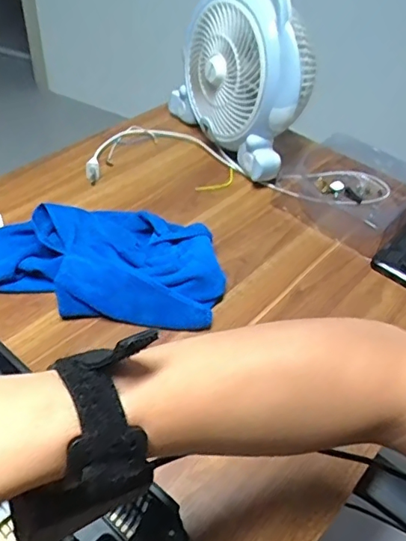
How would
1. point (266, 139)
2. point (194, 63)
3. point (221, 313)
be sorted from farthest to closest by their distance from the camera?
point (194, 63), point (266, 139), point (221, 313)

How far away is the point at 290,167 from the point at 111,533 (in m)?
0.546

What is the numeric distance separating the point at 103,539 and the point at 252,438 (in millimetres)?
198

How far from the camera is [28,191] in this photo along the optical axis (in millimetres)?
725

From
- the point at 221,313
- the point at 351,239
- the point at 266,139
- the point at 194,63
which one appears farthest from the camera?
the point at 194,63

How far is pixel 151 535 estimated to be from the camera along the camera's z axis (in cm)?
38.8

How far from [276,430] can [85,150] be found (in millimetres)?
649

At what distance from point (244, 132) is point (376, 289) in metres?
0.301

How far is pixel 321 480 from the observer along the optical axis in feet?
1.443

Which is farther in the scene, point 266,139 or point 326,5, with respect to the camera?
point 326,5

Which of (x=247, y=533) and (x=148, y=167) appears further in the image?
(x=148, y=167)

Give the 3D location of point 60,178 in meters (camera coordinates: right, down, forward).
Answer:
(-0.209, -0.135, 0.758)

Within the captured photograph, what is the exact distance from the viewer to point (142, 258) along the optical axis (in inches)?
22.94

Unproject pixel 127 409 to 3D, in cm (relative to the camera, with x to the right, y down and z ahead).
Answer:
(-3.4, 6.2, 23.3)

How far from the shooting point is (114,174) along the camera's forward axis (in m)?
0.766

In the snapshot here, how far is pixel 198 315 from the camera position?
0.552 meters

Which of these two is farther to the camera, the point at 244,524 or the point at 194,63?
the point at 194,63

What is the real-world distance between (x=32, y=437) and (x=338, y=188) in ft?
2.108

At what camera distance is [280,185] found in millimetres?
749

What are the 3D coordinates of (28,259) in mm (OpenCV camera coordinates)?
(-198, -13, 587)

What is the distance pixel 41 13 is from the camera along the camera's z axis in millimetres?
2499

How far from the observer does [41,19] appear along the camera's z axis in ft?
8.335

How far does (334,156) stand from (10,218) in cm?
53.0
